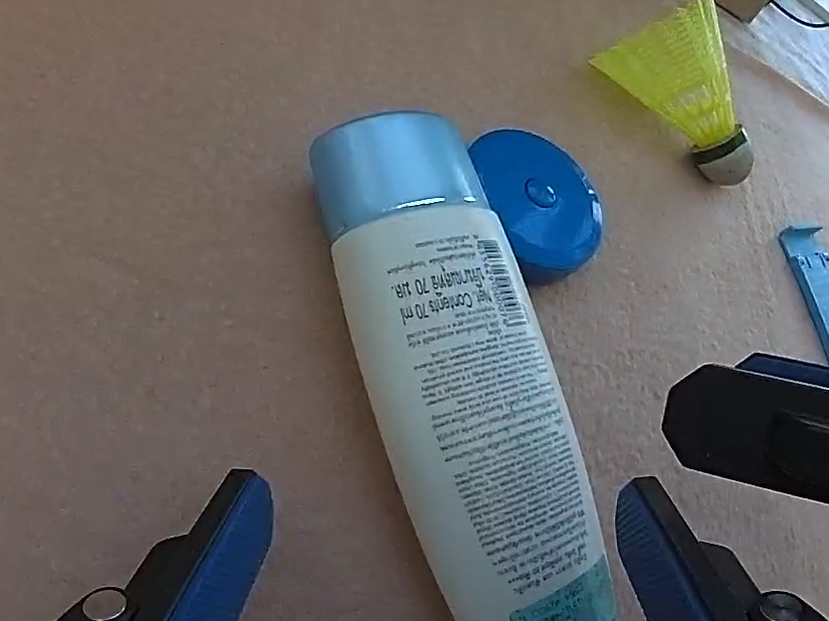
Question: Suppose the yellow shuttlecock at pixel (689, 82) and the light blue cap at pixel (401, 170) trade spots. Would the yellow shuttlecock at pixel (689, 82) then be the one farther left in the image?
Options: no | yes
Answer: yes

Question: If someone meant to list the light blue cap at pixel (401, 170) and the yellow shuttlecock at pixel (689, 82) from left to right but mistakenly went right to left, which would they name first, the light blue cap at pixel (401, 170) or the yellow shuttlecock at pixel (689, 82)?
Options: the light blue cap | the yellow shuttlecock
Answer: the yellow shuttlecock

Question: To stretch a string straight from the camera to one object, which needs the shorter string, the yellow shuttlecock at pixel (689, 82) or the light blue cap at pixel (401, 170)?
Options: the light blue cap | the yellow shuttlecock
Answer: the light blue cap

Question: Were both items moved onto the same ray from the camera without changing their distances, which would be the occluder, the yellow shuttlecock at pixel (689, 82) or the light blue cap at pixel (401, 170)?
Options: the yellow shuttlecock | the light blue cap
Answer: the light blue cap

